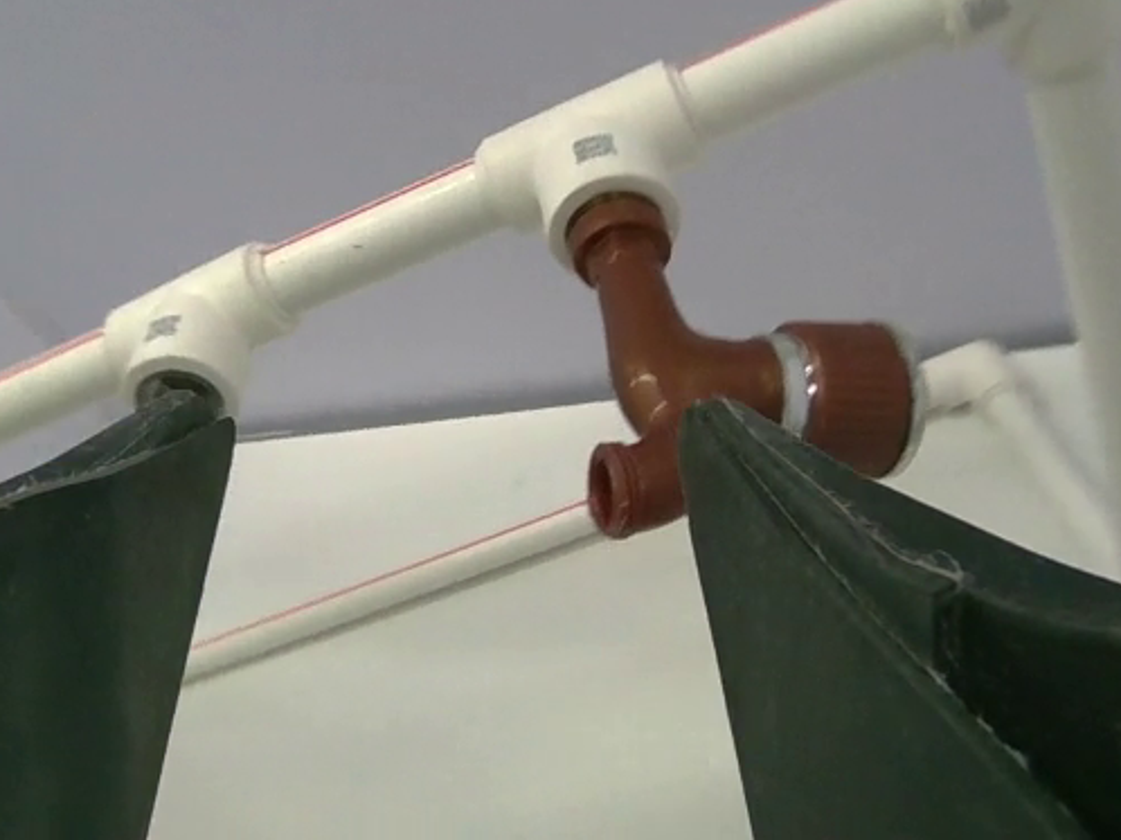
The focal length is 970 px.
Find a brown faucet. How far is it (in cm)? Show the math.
Location: (676, 368)
Edges: (611, 366), (901, 343)
Size in pixels = √((901 − 611)² + (366 − 343)²) = 291 px
True size ≈ 6.4 cm
Depth = focal length × true size / size in pixels = 970 × 6.4 / 291 = 21.3 cm
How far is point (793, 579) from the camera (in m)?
0.100
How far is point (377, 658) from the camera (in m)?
0.682
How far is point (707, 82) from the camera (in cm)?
27.9
